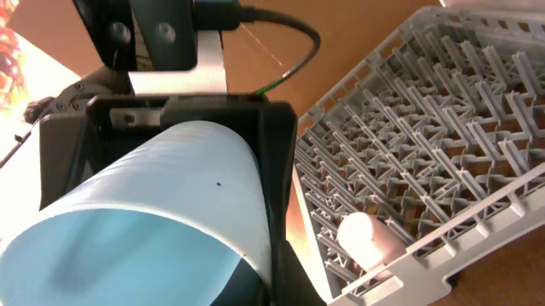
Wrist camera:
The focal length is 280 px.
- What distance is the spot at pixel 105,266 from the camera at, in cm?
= 10.2
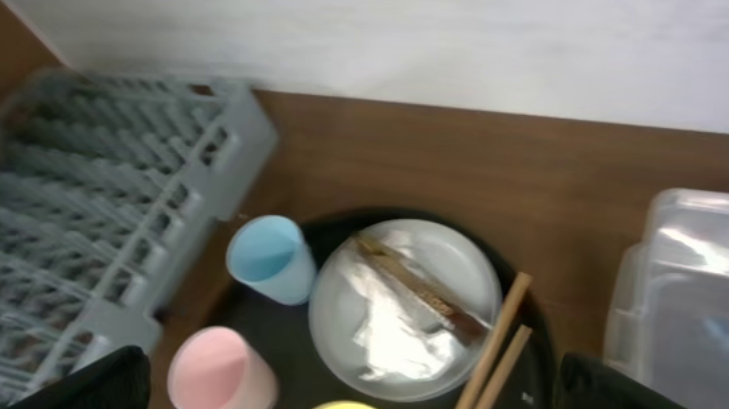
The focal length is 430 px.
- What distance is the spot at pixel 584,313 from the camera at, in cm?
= 39.8
